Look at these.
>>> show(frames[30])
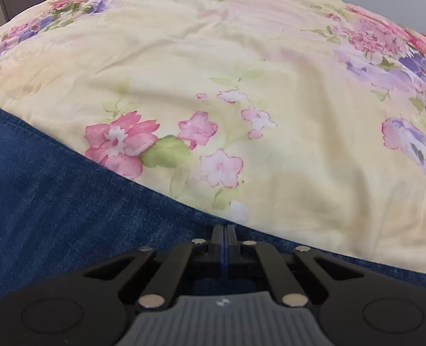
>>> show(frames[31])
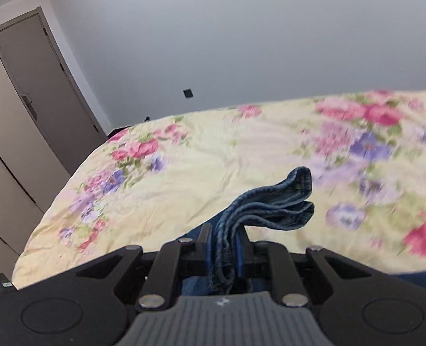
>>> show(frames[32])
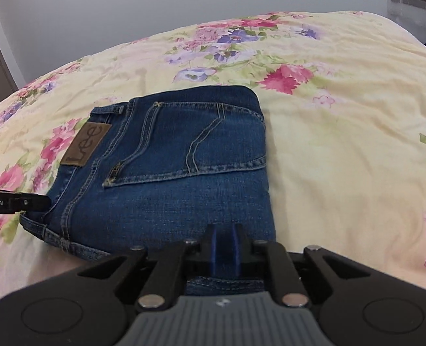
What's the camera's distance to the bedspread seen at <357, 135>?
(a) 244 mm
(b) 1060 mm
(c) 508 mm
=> (a)
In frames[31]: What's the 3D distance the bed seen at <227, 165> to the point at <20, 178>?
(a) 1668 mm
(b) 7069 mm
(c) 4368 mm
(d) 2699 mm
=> (a)
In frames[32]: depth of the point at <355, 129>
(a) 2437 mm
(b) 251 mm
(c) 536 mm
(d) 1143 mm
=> (b)
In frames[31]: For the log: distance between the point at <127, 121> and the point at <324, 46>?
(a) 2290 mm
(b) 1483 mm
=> (a)
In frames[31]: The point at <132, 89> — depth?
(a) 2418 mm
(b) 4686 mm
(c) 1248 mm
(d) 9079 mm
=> (a)
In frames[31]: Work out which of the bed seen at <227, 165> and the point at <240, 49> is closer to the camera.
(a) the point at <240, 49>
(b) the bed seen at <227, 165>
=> (b)
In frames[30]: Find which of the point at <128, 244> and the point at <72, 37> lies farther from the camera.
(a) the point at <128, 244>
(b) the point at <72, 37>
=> (b)
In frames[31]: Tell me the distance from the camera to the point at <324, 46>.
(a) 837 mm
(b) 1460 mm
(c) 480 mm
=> (b)
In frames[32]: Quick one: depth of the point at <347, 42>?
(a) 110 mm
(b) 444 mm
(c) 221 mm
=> (b)
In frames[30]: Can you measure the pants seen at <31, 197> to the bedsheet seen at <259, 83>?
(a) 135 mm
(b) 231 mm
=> (b)
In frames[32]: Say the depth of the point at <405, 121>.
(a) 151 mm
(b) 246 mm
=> (b)
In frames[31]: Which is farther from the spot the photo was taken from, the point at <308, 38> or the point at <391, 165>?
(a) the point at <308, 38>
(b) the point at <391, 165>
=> (a)
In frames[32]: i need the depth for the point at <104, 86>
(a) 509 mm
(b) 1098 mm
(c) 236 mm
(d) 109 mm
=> (a)
